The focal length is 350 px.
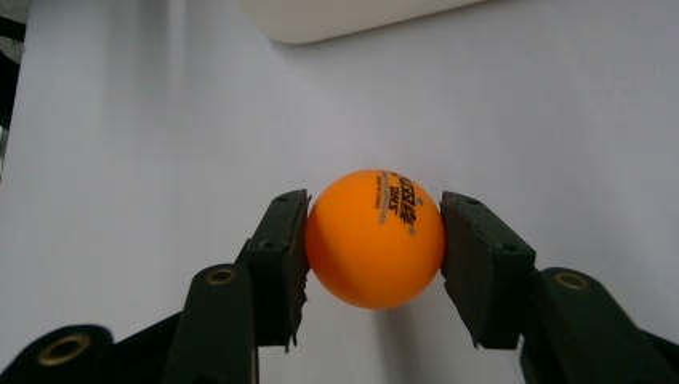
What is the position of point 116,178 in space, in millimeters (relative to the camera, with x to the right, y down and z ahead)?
(-118, -7, 183)

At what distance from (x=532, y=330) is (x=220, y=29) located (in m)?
0.22

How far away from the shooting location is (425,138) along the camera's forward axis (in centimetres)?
16.6

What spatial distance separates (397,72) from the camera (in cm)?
18.0

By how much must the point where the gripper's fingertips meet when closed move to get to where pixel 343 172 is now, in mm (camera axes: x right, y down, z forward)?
(-7, -16, 54)

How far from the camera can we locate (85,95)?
0.20m

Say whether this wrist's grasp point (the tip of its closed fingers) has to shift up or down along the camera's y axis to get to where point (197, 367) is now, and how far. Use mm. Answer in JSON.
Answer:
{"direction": "down", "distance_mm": 16}

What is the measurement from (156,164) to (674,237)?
236mm

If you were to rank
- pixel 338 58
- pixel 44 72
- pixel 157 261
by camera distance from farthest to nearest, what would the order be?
pixel 44 72, pixel 338 58, pixel 157 261

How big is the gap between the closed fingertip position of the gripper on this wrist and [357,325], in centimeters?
5.7

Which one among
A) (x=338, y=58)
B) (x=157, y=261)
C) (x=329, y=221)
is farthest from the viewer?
(x=338, y=58)

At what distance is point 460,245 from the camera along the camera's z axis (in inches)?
3.12

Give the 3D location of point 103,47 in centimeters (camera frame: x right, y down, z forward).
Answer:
(-14.7, -9.0, 21.5)

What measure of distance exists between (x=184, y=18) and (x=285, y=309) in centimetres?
21.3

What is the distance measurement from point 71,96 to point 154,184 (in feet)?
0.29

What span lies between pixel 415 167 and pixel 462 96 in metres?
0.04

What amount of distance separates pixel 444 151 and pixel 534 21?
88 millimetres

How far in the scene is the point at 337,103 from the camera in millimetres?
179

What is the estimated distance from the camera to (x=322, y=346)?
0.466 feet

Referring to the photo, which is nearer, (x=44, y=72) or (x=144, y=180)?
(x=144, y=180)

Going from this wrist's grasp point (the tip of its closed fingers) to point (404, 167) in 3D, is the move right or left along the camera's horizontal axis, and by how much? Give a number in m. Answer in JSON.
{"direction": "right", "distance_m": 0.022}

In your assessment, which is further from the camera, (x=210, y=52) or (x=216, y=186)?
(x=210, y=52)

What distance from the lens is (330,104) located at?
0.589 ft

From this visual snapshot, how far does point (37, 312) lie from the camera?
6.45 inches

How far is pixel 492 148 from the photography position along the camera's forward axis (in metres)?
0.16

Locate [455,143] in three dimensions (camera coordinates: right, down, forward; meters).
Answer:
(0.055, -0.023, 0.163)
